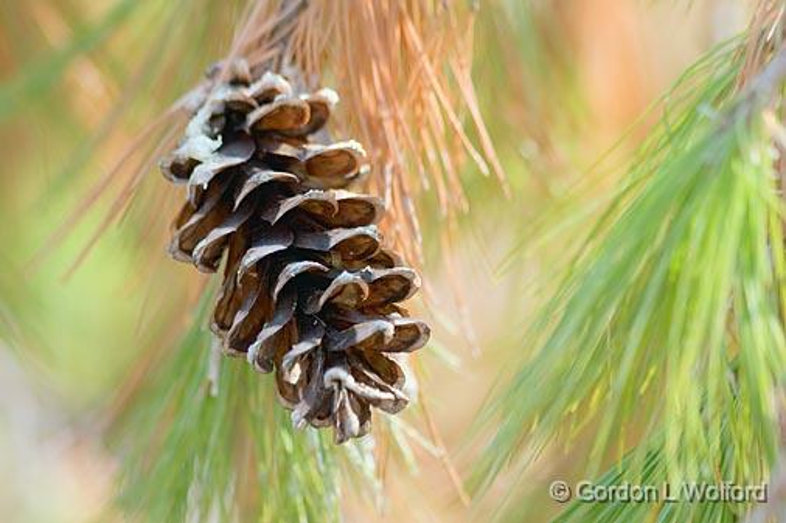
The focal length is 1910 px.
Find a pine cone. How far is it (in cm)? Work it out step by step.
Position in the image: (292, 250)
Edge pixels: (215, 70), (367, 430)
Size in pixels = sqrt((367 - 215)^2 + (430 - 70)^2) = 391 px
Physical size: about 11.5 cm
Depth = focal length * physical size / size in pixels = 1910 * 11.5 / 391 = 56.2 cm
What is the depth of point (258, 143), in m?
0.586
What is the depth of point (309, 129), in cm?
58.7
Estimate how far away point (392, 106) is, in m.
0.611
